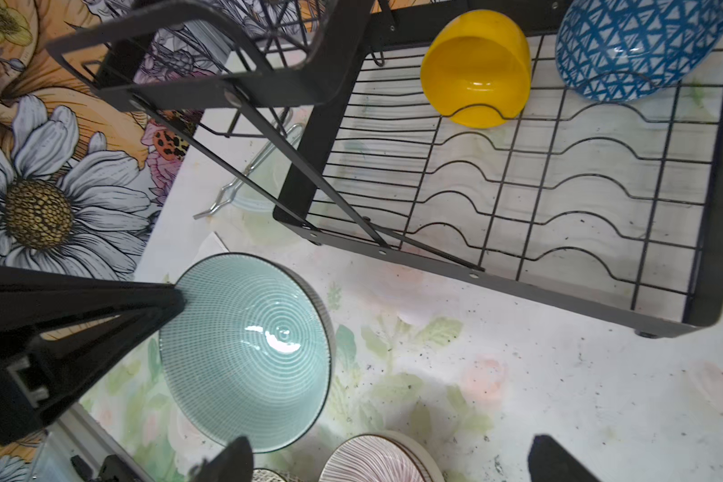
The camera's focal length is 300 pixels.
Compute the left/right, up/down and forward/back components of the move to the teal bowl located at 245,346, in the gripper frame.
left by 9.9 cm; down by 4.6 cm; forward by 10.7 cm
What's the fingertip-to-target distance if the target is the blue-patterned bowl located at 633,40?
34.3 cm
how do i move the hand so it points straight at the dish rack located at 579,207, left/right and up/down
right by 18.4 cm; up by 1.4 cm
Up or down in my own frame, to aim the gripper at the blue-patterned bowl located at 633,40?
up
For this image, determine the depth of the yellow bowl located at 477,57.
30.8 cm
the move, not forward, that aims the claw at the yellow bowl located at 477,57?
right by 9.1 cm; up by 13.8 cm
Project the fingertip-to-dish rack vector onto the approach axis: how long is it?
22.6 cm
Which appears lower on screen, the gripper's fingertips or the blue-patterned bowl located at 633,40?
the gripper's fingertips
